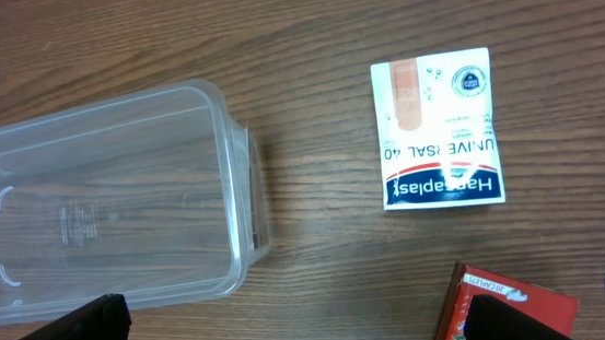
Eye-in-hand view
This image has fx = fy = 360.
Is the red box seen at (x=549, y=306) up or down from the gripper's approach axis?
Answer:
Down
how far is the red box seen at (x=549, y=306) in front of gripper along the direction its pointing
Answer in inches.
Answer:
Approx. 4.0 inches
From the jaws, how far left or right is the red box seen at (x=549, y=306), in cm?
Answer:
Right by 16.4 centimeters
